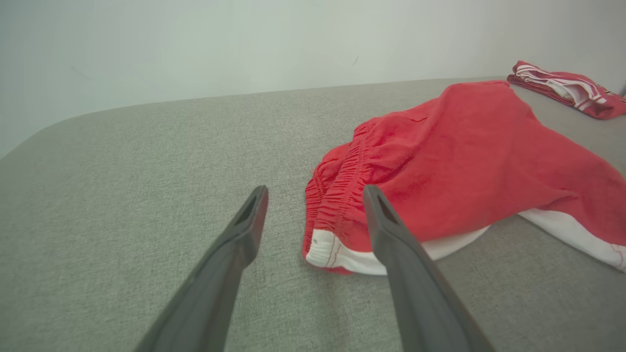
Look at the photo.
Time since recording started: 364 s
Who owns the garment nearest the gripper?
The photo can't show who owns it.
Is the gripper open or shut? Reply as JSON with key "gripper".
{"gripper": "open"}
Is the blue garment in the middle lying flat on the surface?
The garment there is red, not blue.
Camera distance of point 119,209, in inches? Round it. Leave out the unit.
8
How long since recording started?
364 s
